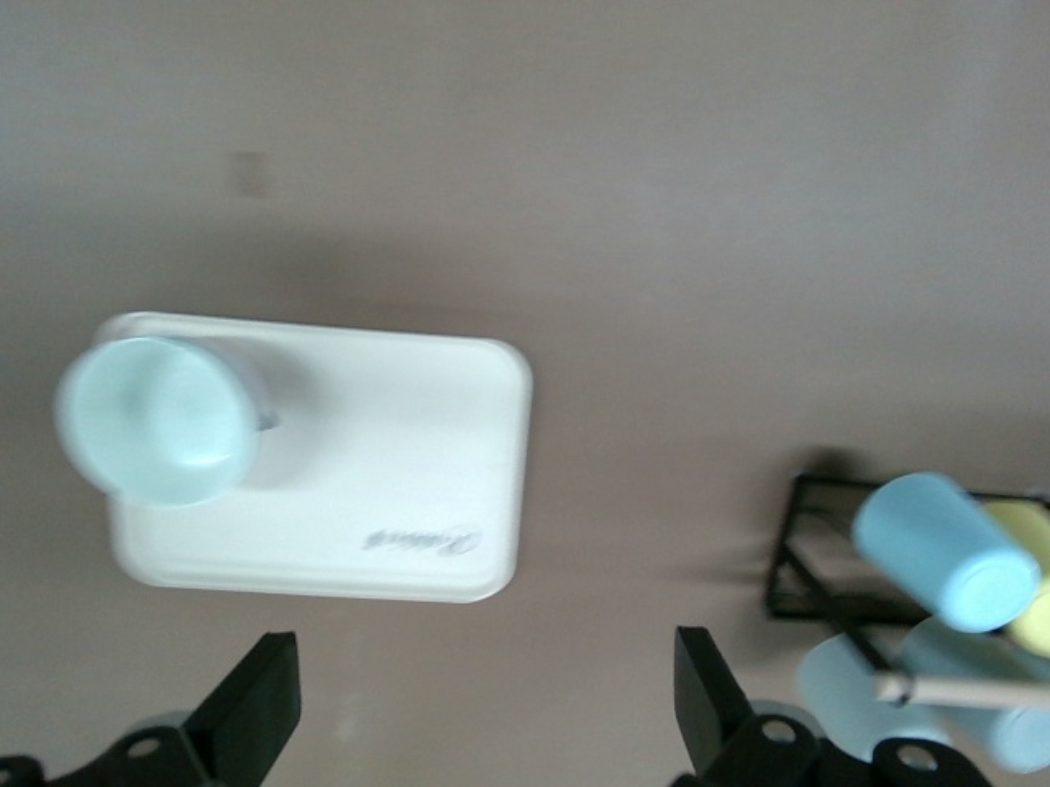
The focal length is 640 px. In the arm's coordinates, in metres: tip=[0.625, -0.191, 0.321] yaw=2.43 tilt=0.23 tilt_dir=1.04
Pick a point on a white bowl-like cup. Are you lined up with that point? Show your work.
White bowl-like cup: pixel (156, 418)
Going straight down, the gripper lands at: (497, 350)
Gap right in the picture: about -0.248 m
Gap up in the picture: about -0.040 m
Picture right, in the arm's axes = (cos(yaw), sin(yaw)) = (cos(2.43), sin(2.43)) = (-0.757, 0.653)
Picture up, in the arm's axes = (-sin(yaw), cos(yaw)) = (-0.653, -0.757)
Move = gap right * picture right + gap up * picture up = -0.248 * (-0.757, 0.653) + (-0.040) * (-0.653, -0.757) = (0.214, -0.132) m
Target = tip + move = (0.625, -0.191) + (0.214, -0.132) = (0.839, -0.323) m
Length of the move = sqrt(0.214^2 + (-0.132)^2) = 0.251 m
Lined up (within 0.02 m)? 0.251 >= 0.02, so no
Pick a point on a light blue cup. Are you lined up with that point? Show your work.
Light blue cup: pixel (944, 550)
Going straight down, the gripper lands at: (497, 350)
Gap right in the picture: about 0.262 m
Gap up in the picture: about -0.092 m
Picture right, in the arm's axes = (cos(yaw), sin(yaw)) = (cos(2.43), sin(2.43)) = (-0.757, 0.653)
Picture up, in the arm's axes = (-sin(yaw), cos(yaw)) = (-0.653, -0.757)
Move = gap right * picture right + gap up * picture up = 0.262 * (-0.757, 0.653) + (-0.092) * (-0.653, -0.757) = (-0.138, 0.241) m
Target = tip + move = (0.625, -0.191) + (-0.138, 0.241) = (0.487, 0.050) m
Length of the move = sqrt((-0.138)^2 + 0.241^2) = 0.278 m
Lined up (within 0.02 m)? 0.278 >= 0.02, so no
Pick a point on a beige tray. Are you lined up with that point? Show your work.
Beige tray: pixel (363, 527)
Going straight down, the gripper lands at: (497, 350)
Gap right in the picture: about -0.112 m
Gap up in the picture: about -0.141 m
Picture right, in the arm's axes = (cos(yaw), sin(yaw)) = (cos(2.43), sin(2.43)) = (-0.757, 0.653)
Picture up, in the arm's axes = (-sin(yaw), cos(yaw)) = (-0.653, -0.757)
Move = gap right * picture right + gap up * picture up = -0.112 * (-0.757, 0.653) + (-0.141) * (-0.653, -0.757) = (0.177, 0.034) m
Target = tip + move = (0.625, -0.191) + (0.177, 0.034) = (0.802, -0.157) m
Length of the move = sqrt(0.177^2 + 0.034^2) = 0.180 m
Lined up (within 0.02 m)? 0.180 >= 0.02, so no
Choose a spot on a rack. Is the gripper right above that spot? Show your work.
Rack: pixel (804, 566)
Going straight down, the gripper lands at: (497, 350)
Gap right in the picture: about 0.234 m
Gap up in the picture: about -0.167 m
Picture right, in the arm's axes = (cos(yaw), sin(yaw)) = (cos(2.43), sin(2.43)) = (-0.757, 0.653)
Picture up, in the arm's axes = (-sin(yaw), cos(yaw)) = (-0.653, -0.757)
Move = gap right * picture right + gap up * picture up = 0.234 * (-0.757, 0.653) + (-0.167) * (-0.653, -0.757) = (-0.068, 0.279) m
Target = tip + move = (0.625, -0.191) + (-0.068, 0.279) = (0.557, 0.088) m
Length of the move = sqrt((-0.068)^2 + 0.279^2) = 0.287 m
Lined up (within 0.02 m)? 0.287 >= 0.02, so no
